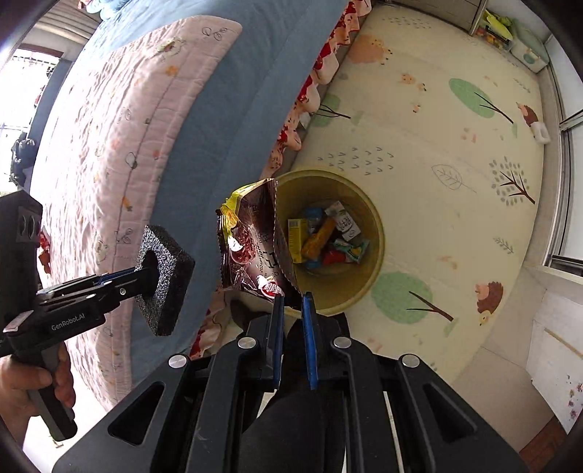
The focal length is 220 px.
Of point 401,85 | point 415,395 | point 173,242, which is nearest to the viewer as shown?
point 415,395

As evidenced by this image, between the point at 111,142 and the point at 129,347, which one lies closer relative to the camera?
the point at 111,142

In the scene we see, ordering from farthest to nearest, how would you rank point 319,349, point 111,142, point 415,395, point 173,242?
point 111,142
point 173,242
point 319,349
point 415,395

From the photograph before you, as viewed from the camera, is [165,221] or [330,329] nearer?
[330,329]

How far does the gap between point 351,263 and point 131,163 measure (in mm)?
573

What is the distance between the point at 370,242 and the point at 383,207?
132 mm

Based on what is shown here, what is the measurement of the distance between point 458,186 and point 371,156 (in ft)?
0.969

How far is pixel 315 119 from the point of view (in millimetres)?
645

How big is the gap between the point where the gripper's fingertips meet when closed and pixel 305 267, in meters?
0.522

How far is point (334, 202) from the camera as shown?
2.032 ft

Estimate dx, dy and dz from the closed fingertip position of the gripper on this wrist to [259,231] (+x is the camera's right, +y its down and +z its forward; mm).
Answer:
(-20, -45, 8)

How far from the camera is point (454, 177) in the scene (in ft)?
1.729

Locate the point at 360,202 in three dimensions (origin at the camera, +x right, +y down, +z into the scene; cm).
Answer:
(14.4, -8.6, 43.9)

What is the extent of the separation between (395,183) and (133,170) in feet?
2.090

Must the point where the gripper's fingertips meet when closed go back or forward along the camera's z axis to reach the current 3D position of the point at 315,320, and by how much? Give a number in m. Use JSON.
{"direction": "back", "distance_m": 0.036}

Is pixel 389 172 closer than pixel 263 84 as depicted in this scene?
No

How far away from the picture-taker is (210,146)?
31.9 cm

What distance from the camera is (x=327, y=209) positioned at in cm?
62.4

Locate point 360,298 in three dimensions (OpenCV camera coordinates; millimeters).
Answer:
(129, 99, 390)

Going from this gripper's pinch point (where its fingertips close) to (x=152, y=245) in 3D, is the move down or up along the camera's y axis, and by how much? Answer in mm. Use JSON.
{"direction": "up", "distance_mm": 36}

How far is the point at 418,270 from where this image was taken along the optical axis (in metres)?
0.590

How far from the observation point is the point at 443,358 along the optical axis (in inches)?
22.32

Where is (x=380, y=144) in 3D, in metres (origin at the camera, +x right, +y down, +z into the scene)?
(0.275, -0.305, 0.592)

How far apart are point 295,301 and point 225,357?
65 mm

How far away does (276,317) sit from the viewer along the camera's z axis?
0.097 metres

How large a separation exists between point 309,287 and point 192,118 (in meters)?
0.468

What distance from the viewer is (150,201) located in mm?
261
